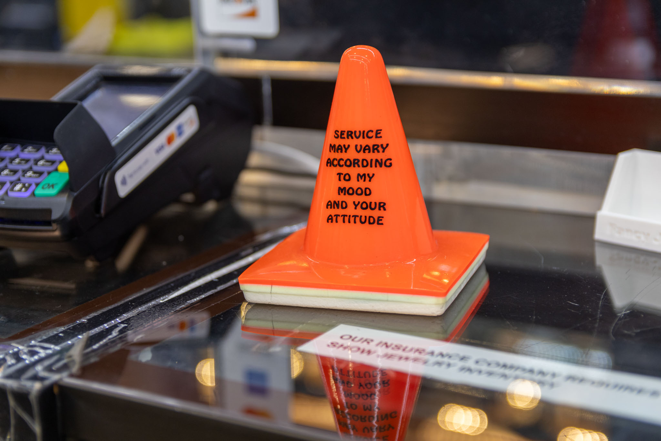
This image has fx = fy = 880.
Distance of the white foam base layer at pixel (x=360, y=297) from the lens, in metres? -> About 0.415 metres.
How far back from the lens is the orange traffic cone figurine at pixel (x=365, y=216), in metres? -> About 0.436 metres.
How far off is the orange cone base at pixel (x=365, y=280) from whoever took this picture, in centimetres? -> About 41.9 centimetres.
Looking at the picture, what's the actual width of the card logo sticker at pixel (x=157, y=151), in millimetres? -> About 14 millimetres.
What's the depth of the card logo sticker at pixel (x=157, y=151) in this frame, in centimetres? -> About 51.3 centimetres.
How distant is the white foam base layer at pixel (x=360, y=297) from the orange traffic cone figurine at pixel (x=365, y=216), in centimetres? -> About 4.4 centimetres.
